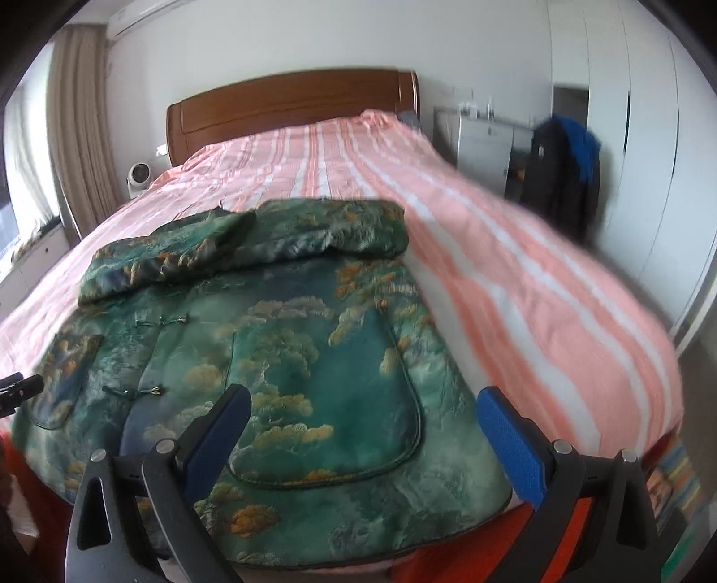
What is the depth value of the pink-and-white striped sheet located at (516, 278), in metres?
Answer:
0.345 meters.
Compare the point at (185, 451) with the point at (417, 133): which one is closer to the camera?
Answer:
The point at (185, 451).
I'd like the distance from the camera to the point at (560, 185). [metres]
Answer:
1.249 meters.
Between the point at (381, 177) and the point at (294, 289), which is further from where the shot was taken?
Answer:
The point at (381, 177).
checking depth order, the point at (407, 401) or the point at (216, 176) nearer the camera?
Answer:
The point at (407, 401).
